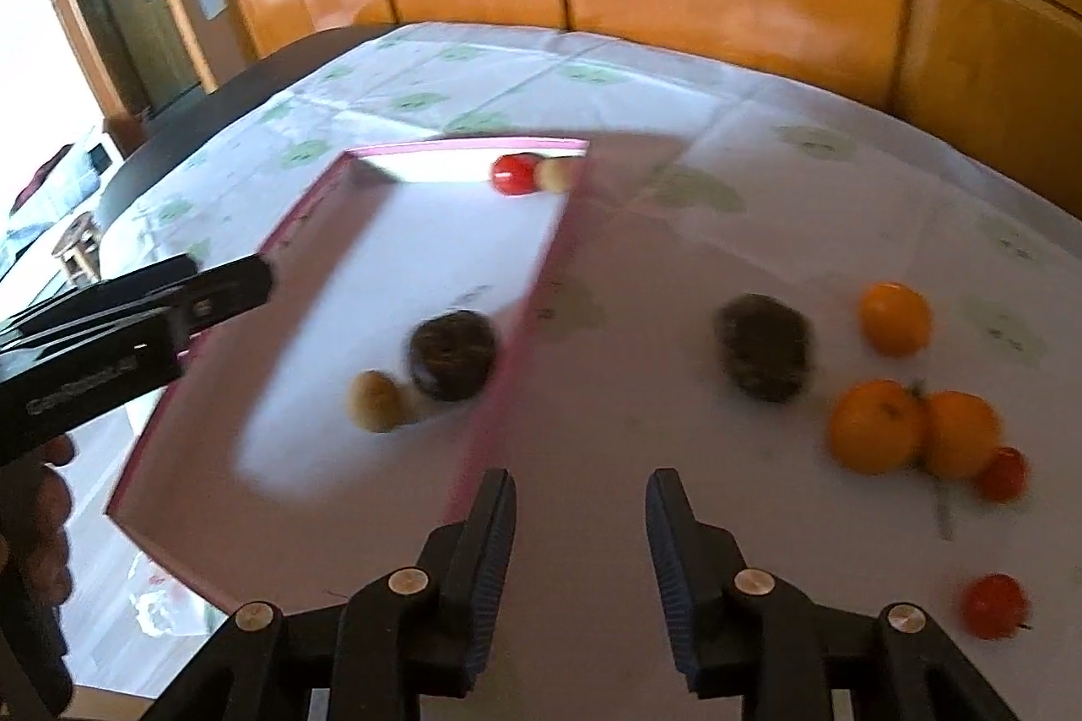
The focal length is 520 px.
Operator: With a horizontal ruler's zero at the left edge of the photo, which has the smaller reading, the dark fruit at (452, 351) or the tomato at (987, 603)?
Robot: the dark fruit
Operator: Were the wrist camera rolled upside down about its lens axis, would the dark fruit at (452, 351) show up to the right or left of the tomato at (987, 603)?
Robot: right
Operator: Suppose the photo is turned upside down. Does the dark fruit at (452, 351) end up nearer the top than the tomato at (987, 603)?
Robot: no
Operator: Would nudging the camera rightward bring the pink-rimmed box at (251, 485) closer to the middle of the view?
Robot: no
